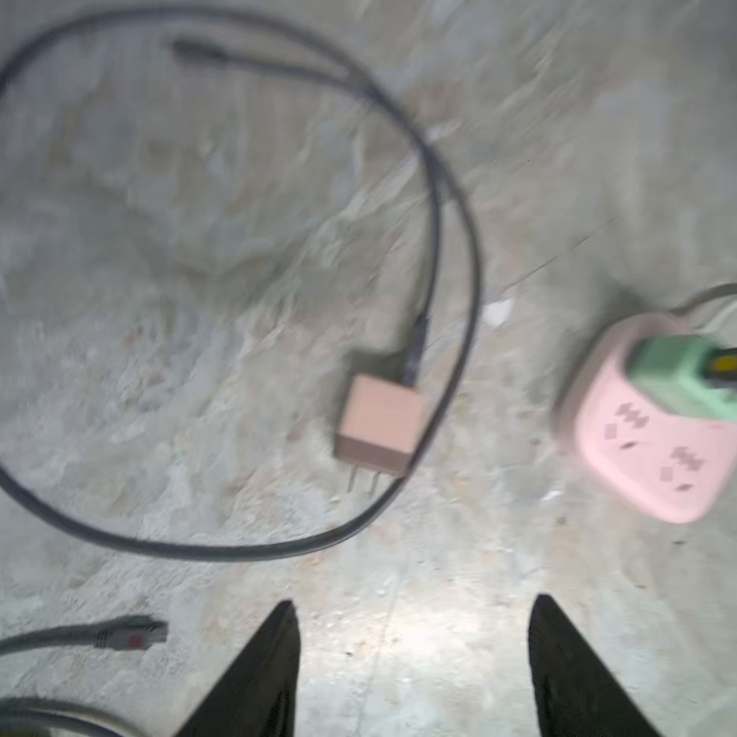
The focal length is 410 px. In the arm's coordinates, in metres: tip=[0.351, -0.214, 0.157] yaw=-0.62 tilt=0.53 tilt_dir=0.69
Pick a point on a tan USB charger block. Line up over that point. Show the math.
Tan USB charger block: at (383, 405)
Going straight down, the gripper lands at: (377, 478)
Offset right in the image: about 0.003 m
Offset up in the image: about 0.041 m
Image right, in the arm's axes = (cos(yaw), sin(yaw)) = (cos(-0.62), sin(-0.62)) = (0.814, -0.581)
Image up, in the arm's axes = (-sin(yaw), cos(yaw)) = (0.581, 0.814)
Move = offset right * image right + offset up * image up = 0.003 * (0.814, -0.581) + 0.041 * (0.581, 0.814) = (0.026, 0.032) m
New position = tip + move = (0.351, -0.214) + (0.026, 0.032) = (0.377, -0.182) m
Distance to move = sqrt(0.026^2 + 0.032^2) = 0.041 m
Lined up before moving (within 0.02 m)? 0.041 >= 0.02, so no
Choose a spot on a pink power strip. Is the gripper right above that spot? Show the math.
Pink power strip: at (666, 459)
Going straight down, the gripper lands at: (377, 478)
Offset right in the image: about 0.164 m
Offset up in the image: about 0.011 m
Image right, in the arm's axes = (cos(yaw), sin(yaw)) = (cos(-0.62), sin(-0.62)) = (0.814, -0.581)
Image up, in the arm's axes = (-sin(yaw), cos(yaw)) = (0.581, 0.814)
Move = offset right * image right + offset up * image up = 0.164 * (0.814, -0.581) + 0.011 * (0.581, 0.814) = (0.140, -0.086) m
New position = tip + move = (0.351, -0.214) + (0.140, -0.086) = (0.491, -0.300) m
Distance to move = sqrt(0.140^2 + (-0.086)^2) = 0.164 m
Lined up (within 0.02 m)? 0.164 >= 0.02, so no
